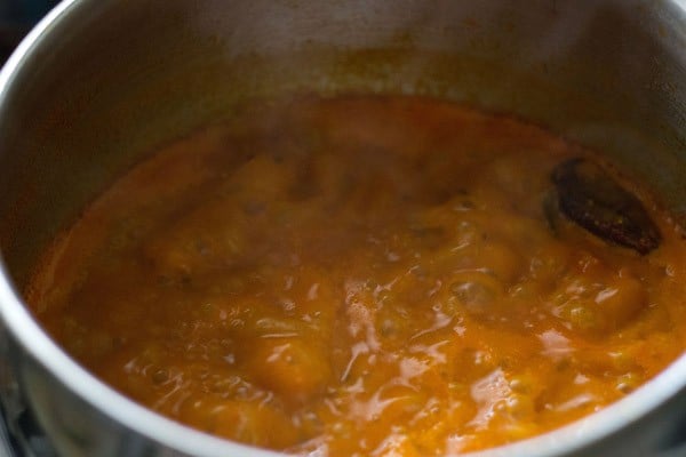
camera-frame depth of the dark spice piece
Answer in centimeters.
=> Roughly 30.5 centimetres.
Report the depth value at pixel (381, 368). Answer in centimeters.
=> That's 26.9 centimetres.
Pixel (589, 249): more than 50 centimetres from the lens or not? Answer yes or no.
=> No
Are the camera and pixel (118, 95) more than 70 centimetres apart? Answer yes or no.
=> No
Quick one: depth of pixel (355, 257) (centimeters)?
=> It's 29.3 centimetres away.
